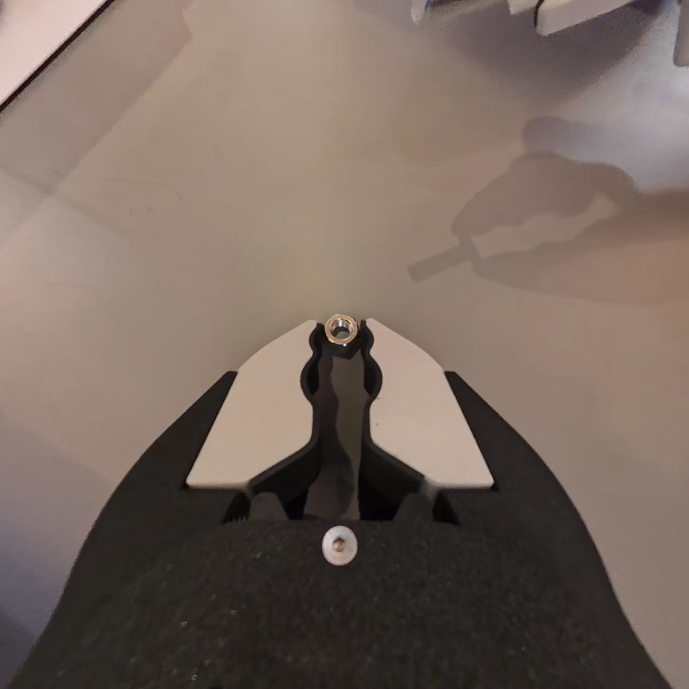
relative depth the surface at (20, 167) wrt the surface at (66, 435)	0.030 m
the small hex nut @ (341, 331) camera distance	0.146 m
the surface at (59, 258) z distance from camera	0.157 m
distance camera to the surface at (605, 275)	0.148 m
